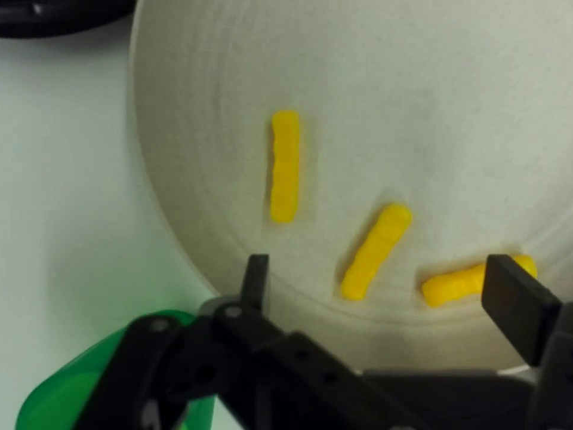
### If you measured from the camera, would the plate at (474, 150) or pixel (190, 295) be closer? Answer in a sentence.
Of the plate at (474, 150) and pixel (190, 295), the one in front from the camera's view is the plate at (474, 150).

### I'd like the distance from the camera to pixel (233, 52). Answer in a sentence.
Measured from the camera, pixel (233, 52) is 20.3 centimetres away.

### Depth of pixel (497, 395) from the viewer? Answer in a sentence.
The camera sees pixel (497, 395) at a depth of 8.9 centimetres.

